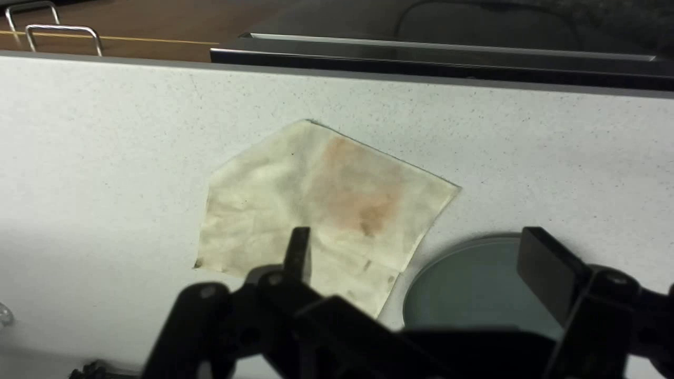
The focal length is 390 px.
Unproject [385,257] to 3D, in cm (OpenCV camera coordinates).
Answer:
(6.4, 9.3, 53.4)

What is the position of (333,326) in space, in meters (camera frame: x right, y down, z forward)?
(-0.001, 0.031, 0.088)

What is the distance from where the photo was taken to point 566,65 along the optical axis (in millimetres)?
453

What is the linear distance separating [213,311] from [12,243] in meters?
0.72

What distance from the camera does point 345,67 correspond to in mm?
452

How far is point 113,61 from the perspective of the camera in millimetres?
438

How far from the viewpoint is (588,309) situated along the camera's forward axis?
0.307 feet

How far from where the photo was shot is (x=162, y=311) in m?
0.67

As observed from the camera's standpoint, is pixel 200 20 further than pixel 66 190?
Yes

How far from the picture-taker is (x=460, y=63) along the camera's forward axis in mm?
441

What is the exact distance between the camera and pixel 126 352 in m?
0.76

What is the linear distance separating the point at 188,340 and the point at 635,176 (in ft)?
1.61

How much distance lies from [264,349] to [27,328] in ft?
2.93

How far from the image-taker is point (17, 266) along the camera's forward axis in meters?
0.65

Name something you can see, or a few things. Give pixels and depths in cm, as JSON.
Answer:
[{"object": "towel", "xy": [326, 185], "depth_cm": 48.3}]

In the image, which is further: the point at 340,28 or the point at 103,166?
the point at 340,28

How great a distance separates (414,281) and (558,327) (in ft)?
0.71

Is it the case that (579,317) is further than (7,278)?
No
